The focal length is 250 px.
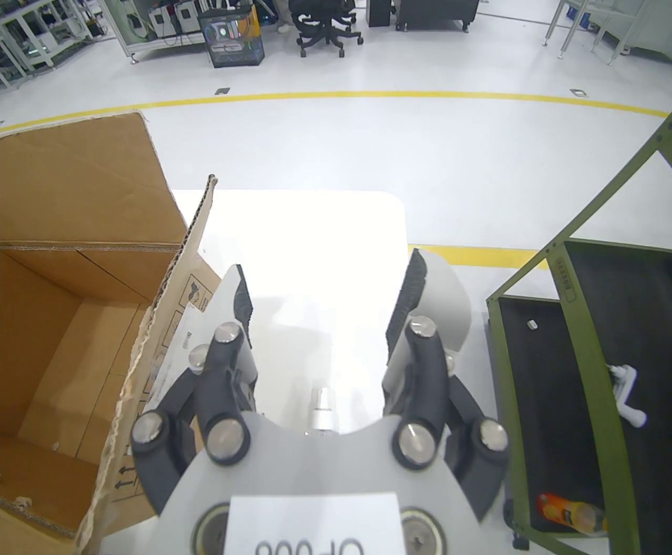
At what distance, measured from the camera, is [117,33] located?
2.244 metres

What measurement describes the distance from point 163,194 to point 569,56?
3712 mm

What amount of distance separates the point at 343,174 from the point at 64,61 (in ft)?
15.323

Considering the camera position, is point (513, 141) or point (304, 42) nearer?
point (513, 141)

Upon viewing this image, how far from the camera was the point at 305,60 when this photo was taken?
2.202 m

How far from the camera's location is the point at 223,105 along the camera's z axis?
1.887 m

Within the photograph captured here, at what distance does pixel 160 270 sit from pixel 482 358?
3.357 feet

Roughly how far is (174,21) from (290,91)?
5.685ft

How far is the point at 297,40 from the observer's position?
2.266 metres

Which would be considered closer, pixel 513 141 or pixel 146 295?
pixel 146 295

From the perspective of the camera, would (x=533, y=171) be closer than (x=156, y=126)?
Yes

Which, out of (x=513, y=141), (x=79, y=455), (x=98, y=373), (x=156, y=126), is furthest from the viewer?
(x=156, y=126)

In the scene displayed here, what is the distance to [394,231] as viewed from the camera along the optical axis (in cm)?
44.6

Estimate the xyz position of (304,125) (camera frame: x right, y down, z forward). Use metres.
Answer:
(-0.232, -1.052, 1.703)

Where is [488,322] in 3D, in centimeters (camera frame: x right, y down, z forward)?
(59.0, 17.7, 99.4)

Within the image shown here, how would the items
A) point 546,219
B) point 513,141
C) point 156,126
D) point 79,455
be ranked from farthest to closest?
point 156,126, point 513,141, point 546,219, point 79,455

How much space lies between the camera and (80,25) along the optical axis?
9.674 feet

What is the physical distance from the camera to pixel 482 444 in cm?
6.9

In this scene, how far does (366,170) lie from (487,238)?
738 mm

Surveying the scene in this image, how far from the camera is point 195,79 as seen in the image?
7.057 ft

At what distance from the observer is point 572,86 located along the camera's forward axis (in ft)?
6.112

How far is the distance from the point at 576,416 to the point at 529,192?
44.09 inches

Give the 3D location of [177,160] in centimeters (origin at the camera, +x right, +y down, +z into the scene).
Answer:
(-104.6, -76.2, 157.5)
